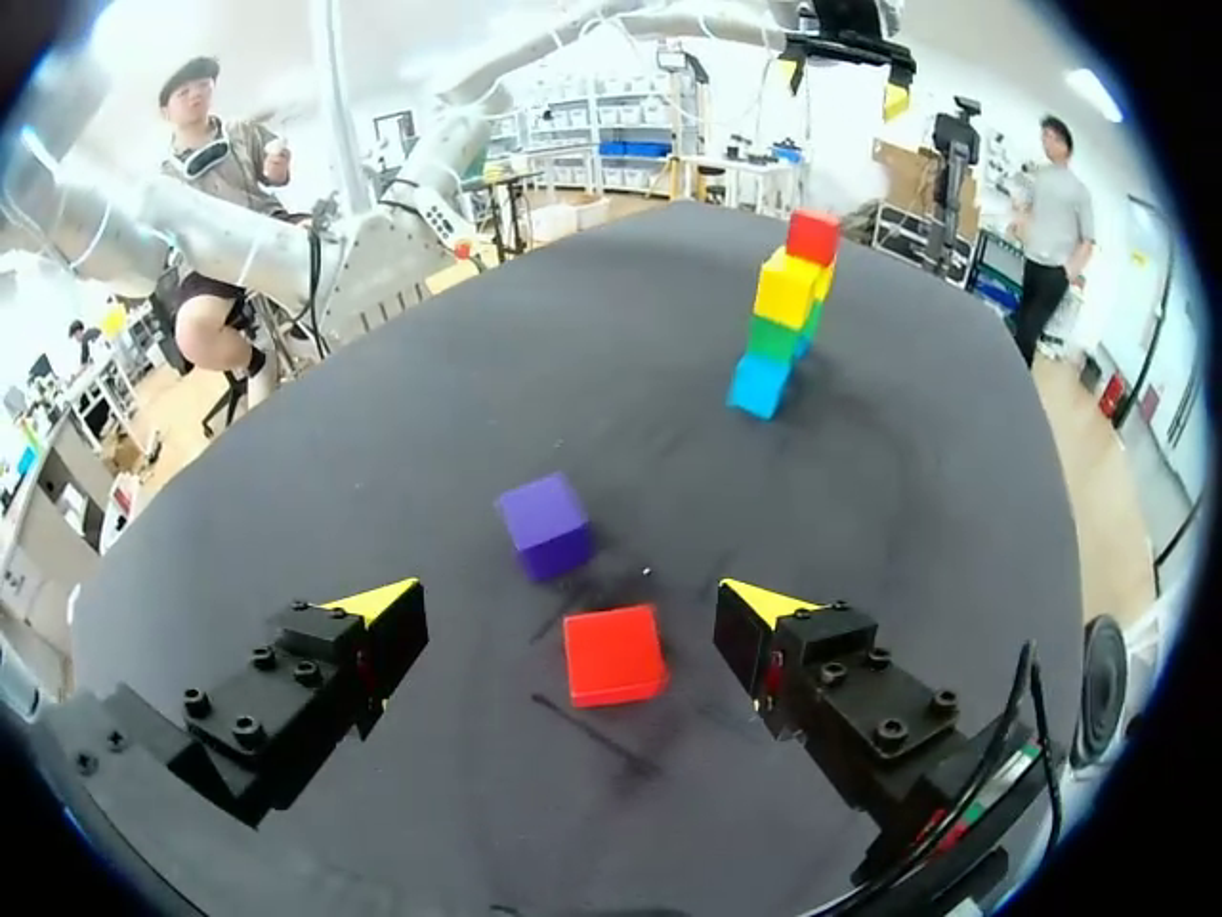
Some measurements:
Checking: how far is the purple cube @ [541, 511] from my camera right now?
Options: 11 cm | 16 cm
16 cm

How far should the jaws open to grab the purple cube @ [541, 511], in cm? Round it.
3 cm

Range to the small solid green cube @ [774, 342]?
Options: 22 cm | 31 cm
22 cm

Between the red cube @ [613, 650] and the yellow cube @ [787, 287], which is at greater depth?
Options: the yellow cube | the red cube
the yellow cube

